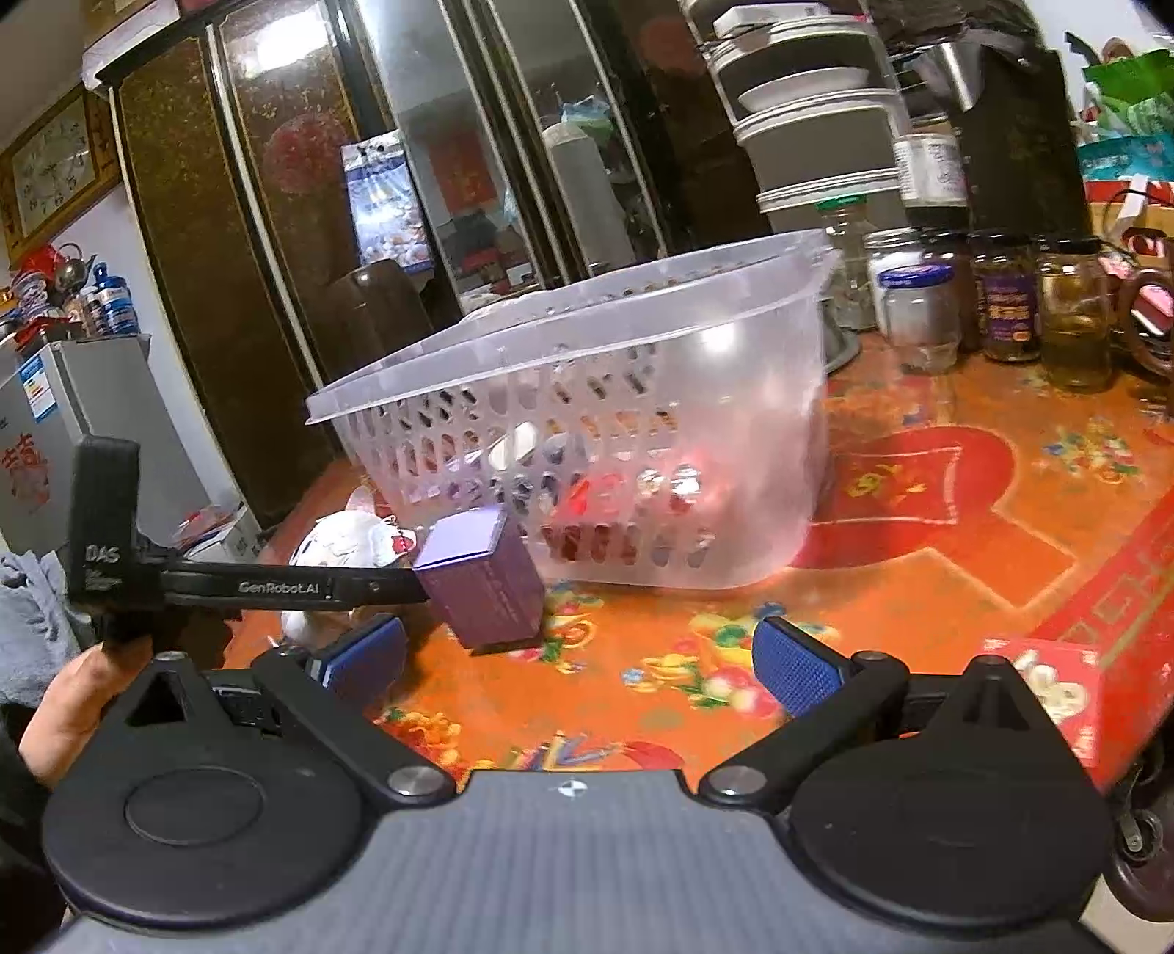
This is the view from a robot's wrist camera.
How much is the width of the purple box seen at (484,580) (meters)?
0.049
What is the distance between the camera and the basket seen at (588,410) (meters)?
0.205
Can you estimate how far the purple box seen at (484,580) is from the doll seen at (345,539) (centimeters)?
9.7
